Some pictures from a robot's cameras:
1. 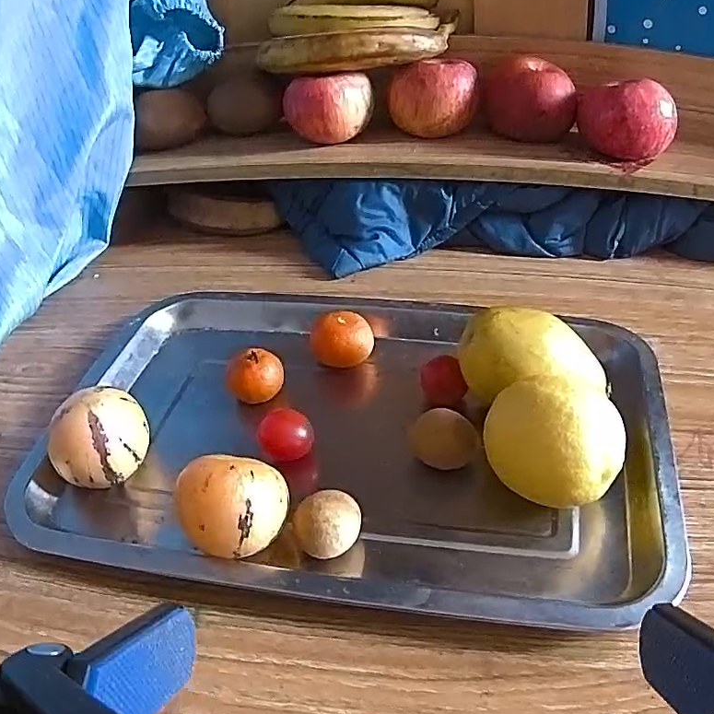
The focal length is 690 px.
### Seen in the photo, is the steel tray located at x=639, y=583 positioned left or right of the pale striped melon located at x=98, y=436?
right

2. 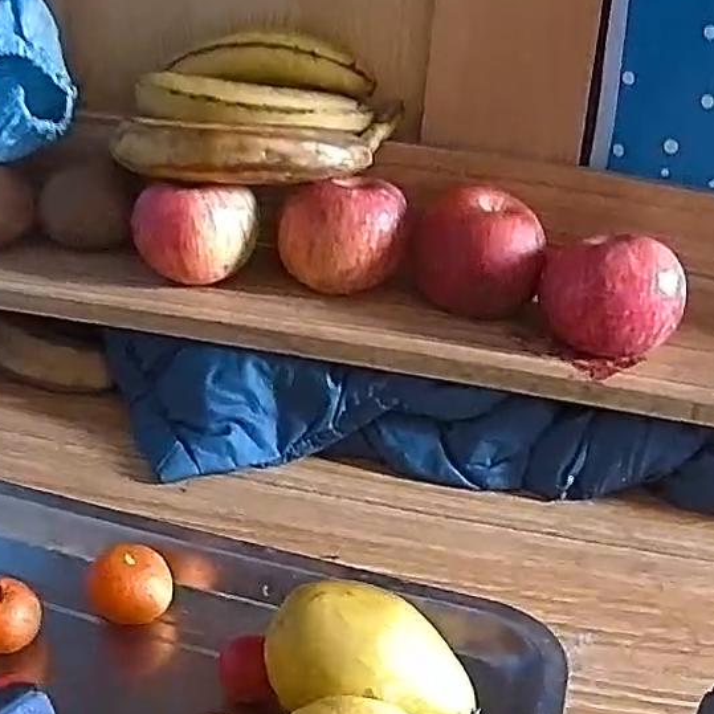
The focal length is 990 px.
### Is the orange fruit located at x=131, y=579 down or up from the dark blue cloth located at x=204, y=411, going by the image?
down

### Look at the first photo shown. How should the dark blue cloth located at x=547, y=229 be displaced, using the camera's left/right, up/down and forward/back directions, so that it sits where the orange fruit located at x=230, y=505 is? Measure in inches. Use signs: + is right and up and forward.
(-6.2, -6.7, -8.1)

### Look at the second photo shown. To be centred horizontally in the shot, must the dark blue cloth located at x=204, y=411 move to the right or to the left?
right

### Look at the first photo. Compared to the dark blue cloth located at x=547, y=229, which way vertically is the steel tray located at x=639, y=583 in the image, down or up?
down

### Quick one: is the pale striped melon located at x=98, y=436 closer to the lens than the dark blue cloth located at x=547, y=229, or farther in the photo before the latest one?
closer

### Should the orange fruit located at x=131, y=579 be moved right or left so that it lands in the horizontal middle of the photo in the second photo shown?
right

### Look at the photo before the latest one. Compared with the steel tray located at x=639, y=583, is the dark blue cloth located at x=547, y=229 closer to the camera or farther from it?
farther

